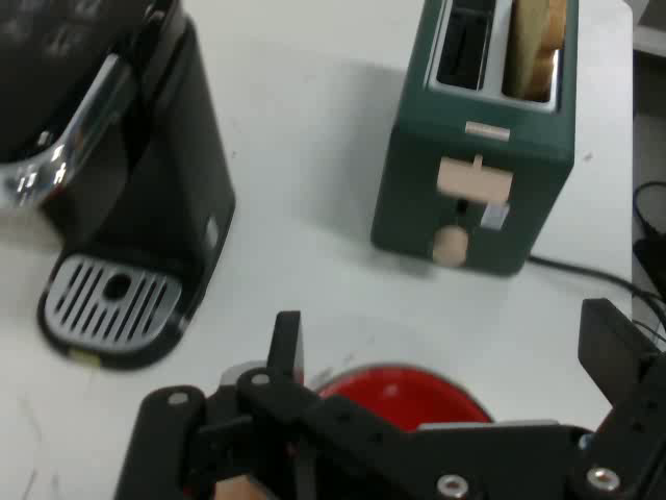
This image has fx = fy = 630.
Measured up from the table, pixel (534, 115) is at 16.2 centimeters.
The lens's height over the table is 47.0 centimeters.
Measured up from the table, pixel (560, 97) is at 16.1 centimeters.
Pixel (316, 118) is 0.0 centimeters above the table.
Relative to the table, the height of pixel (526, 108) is 16.2 centimeters.
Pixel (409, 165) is 12.4 centimeters above the table.
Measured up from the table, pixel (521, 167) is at 14.5 centimeters.
